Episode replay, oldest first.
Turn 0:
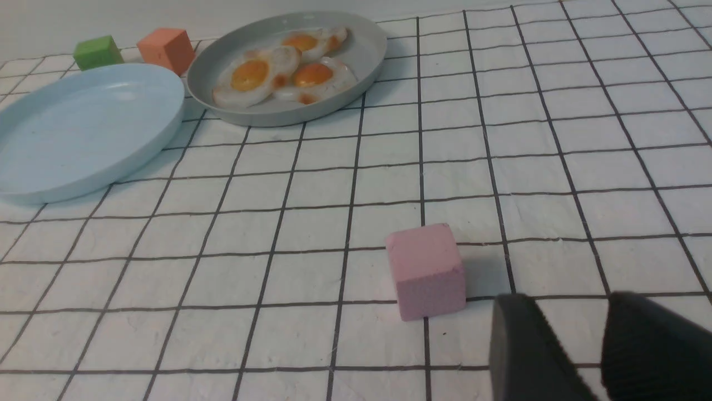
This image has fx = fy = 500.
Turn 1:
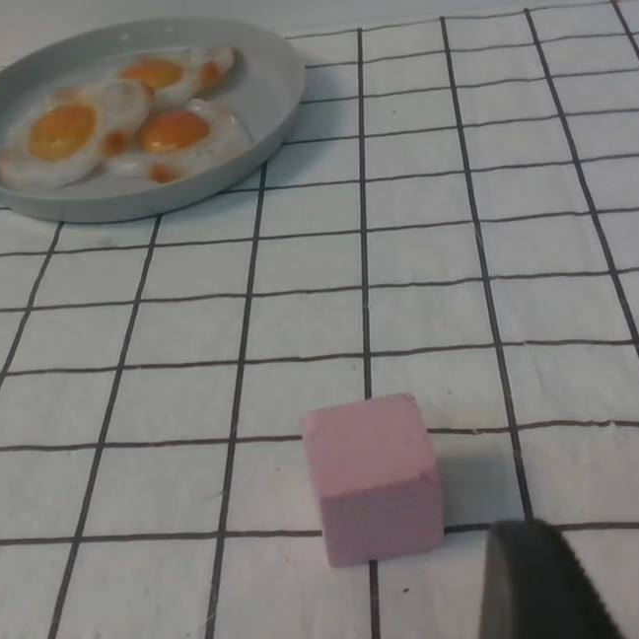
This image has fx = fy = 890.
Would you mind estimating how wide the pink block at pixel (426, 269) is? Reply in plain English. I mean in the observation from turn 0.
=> Somewhere near 3.4 centimetres.
